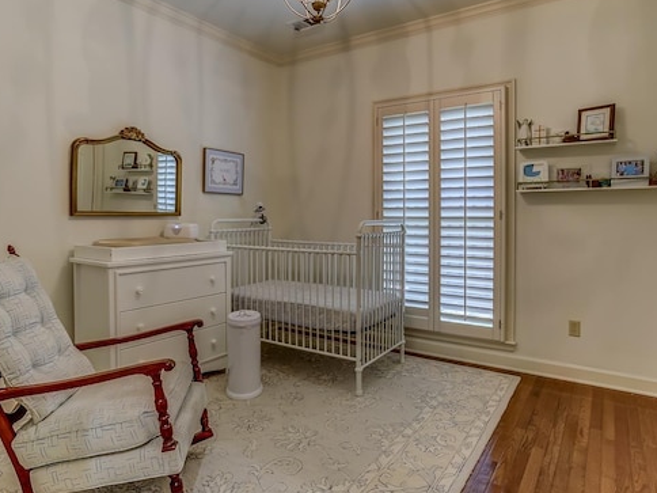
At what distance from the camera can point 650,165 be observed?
260cm

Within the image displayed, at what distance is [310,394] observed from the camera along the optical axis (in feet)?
8.81

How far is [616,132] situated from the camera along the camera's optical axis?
8.80 ft

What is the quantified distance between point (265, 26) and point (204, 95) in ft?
2.50

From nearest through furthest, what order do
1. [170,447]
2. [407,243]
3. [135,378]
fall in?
[170,447], [135,378], [407,243]

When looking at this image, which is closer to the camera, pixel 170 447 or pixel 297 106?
pixel 170 447

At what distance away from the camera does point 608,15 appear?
2695 mm

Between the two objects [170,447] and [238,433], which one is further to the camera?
[238,433]

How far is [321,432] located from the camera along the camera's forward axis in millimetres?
2217

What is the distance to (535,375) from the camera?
3006 millimetres

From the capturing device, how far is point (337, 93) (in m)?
3.82

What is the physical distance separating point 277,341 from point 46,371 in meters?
1.62

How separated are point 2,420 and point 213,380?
1521mm

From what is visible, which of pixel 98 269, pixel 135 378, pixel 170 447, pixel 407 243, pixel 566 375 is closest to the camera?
pixel 170 447

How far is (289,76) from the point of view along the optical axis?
4.12 metres

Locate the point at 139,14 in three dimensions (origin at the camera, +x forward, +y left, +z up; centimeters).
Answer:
(295, 133, 163)

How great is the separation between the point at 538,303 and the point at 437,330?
761mm

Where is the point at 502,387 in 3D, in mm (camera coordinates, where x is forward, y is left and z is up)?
(2790, -1146, -927)

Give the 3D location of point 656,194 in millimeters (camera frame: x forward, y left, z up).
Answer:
(2603, -2017, 318)

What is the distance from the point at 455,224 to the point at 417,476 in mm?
1901

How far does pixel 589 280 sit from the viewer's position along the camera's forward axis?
2838 mm

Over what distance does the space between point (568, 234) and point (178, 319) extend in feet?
8.75

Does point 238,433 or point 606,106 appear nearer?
point 238,433
